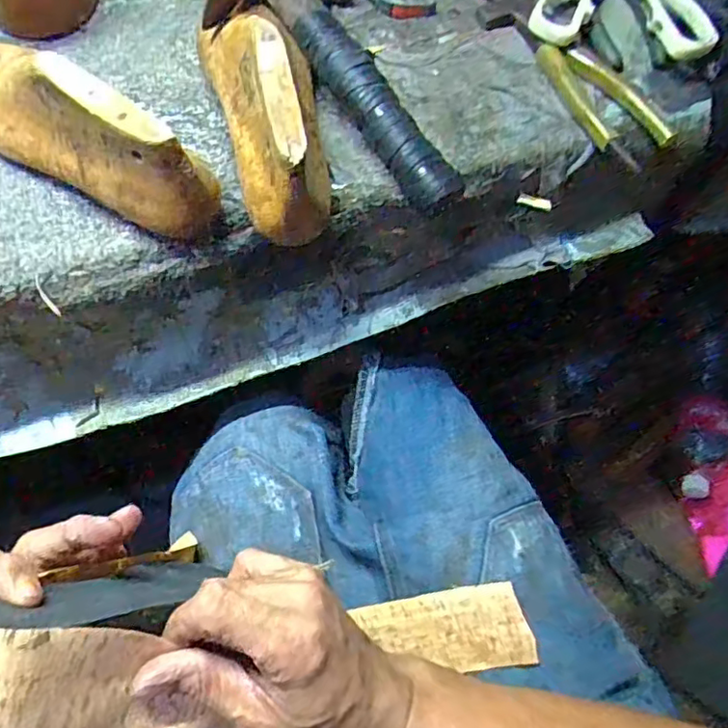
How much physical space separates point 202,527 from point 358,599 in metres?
0.13

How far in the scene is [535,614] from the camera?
429 millimetres

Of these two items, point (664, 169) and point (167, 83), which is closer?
point (167, 83)

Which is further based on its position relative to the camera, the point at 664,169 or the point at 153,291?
the point at 664,169

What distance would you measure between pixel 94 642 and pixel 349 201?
0.972 feet

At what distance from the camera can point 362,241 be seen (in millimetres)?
443

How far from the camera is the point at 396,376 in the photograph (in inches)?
20.36

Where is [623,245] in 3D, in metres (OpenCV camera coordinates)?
(0.208, -0.096, 0.498)

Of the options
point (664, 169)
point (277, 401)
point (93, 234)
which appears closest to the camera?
point (93, 234)

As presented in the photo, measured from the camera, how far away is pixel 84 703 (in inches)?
10.36

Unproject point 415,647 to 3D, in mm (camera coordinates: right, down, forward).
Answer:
(35, 195, 423)

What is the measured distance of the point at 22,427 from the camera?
46.3 cm

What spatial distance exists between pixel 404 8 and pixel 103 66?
0.764 feet

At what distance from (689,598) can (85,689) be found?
3.054ft

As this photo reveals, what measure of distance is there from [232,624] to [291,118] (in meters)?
0.26

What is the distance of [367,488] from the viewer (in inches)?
20.12

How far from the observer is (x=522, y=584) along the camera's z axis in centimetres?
43.5

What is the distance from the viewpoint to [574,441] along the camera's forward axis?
102.7 centimetres

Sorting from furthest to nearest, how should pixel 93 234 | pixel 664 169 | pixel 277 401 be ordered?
pixel 277 401, pixel 664 169, pixel 93 234

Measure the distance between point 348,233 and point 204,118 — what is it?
133mm

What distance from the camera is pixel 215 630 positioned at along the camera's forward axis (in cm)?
27.3

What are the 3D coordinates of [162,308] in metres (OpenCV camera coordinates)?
(-0.143, -0.040, 0.423)

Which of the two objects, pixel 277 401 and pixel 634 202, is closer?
pixel 634 202
